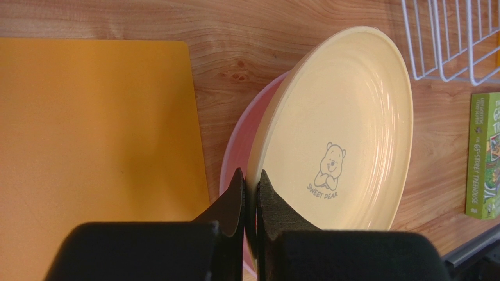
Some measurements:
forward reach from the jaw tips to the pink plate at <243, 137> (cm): 4
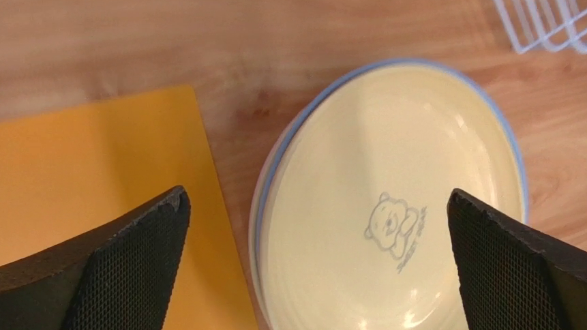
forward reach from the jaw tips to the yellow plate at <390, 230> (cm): 7
